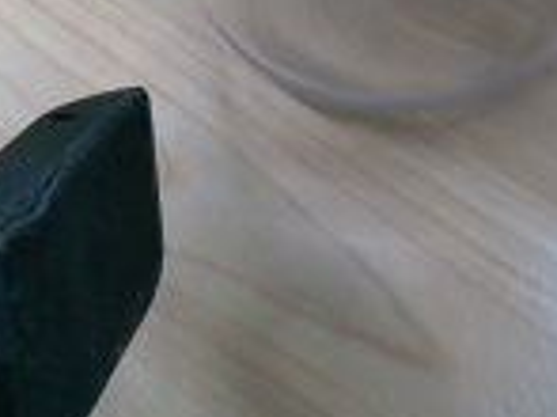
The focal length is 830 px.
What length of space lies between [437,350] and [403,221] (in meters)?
0.020

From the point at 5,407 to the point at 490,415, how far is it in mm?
64

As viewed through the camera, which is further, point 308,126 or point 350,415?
point 308,126

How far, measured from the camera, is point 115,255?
0.087 meters

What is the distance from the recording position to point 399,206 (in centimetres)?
12.5

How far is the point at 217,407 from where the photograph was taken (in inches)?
4.60

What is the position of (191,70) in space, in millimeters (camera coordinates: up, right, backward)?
(24, -14, -142)

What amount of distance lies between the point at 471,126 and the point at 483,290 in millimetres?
27

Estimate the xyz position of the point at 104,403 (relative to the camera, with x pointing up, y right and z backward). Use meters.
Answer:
(-0.026, -0.023, -0.120)

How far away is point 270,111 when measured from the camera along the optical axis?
0.136 m

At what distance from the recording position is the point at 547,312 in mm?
114

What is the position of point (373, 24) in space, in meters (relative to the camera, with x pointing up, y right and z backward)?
(0.032, 0.017, -0.140)

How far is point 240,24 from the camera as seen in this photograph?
0.474ft

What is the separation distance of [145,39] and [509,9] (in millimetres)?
64

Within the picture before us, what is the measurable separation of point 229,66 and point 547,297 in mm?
65

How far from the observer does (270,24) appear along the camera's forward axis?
0.471 feet

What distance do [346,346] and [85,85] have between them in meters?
0.064

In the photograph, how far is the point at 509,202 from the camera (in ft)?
0.399

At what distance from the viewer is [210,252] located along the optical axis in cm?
12.7
